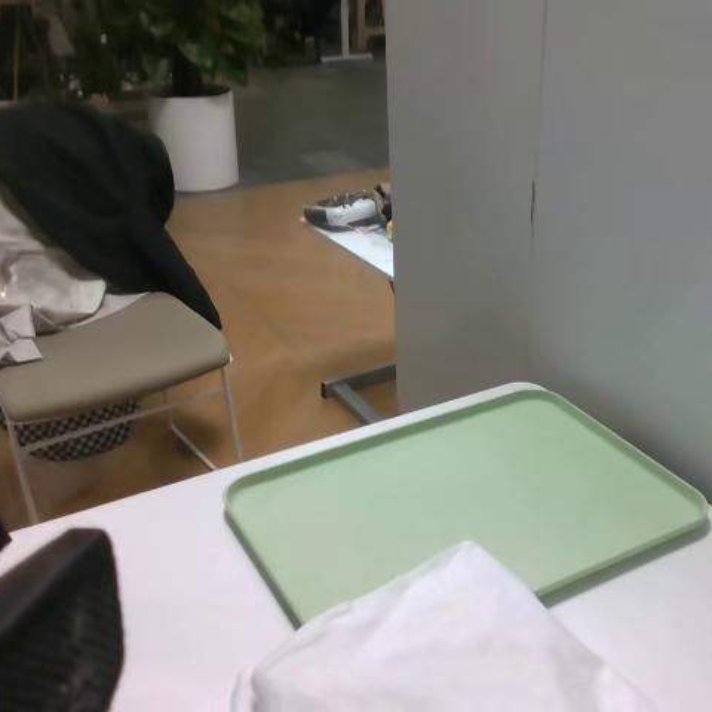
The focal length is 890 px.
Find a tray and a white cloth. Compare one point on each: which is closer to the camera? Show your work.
Tray: at (513, 473), depth ≈ 79.3 cm
White cloth: at (454, 637), depth ≈ 60.4 cm
Comparison: 60.4 < 79.3
Answer: white cloth
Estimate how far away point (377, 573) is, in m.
0.673
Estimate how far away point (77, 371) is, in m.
1.495
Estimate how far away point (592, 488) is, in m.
0.769
